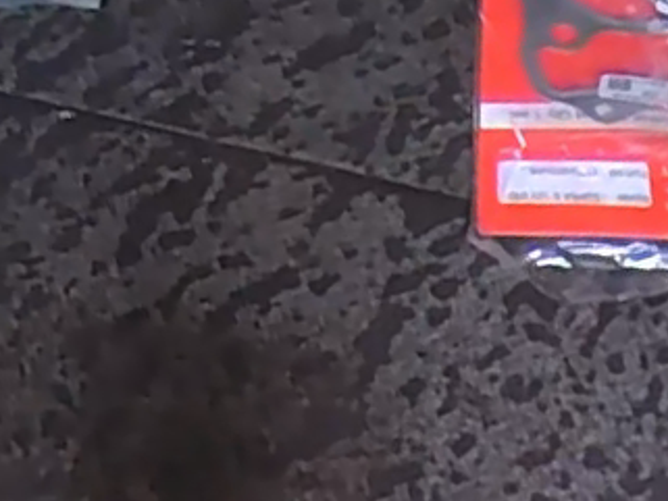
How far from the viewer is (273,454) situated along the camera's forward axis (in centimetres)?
33.6

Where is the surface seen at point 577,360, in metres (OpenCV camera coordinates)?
(0.073, 0.033, 0.352)

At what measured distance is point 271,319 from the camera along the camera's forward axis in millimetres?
360

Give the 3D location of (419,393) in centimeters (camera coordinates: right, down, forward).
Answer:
(2.5, 4.2, 34.5)

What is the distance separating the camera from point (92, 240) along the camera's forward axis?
37.5 centimetres

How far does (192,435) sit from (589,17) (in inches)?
8.36

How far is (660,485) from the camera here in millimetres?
331

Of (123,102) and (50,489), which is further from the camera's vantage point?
(123,102)

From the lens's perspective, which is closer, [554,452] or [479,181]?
[554,452]

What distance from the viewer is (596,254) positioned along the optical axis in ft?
1.210

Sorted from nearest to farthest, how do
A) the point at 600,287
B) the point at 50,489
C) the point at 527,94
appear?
the point at 50,489, the point at 600,287, the point at 527,94

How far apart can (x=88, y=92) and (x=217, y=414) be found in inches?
5.25

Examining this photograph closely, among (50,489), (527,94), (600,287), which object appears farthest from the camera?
(527,94)

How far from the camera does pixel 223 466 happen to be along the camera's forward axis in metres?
0.334

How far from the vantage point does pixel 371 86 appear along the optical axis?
412mm

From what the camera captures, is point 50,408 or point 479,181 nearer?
point 50,408

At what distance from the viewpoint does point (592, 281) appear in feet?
1.198

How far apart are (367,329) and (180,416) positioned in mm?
60

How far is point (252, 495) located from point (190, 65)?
0.530 ft

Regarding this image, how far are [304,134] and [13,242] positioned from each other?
0.330 feet

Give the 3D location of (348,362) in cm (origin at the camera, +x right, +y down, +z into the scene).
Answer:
(0.4, 3.3, 35.1)

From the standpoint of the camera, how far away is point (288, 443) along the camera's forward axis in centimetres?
33.7

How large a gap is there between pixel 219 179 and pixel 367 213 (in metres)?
0.051
